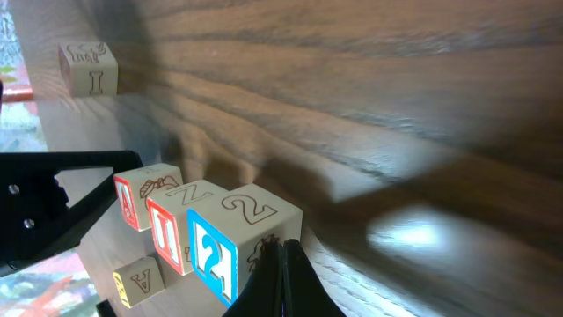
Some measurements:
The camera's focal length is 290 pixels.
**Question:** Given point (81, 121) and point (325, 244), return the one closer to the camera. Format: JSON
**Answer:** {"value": "point (325, 244)"}

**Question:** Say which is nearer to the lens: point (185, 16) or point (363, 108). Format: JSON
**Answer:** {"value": "point (363, 108)"}

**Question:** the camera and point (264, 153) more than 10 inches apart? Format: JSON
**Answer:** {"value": false}

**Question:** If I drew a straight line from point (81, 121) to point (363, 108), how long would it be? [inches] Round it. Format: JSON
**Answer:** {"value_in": 15}

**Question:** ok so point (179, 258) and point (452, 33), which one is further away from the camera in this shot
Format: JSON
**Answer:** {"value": "point (179, 258)"}

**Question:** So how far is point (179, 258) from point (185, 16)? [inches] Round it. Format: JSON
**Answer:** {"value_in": 4}

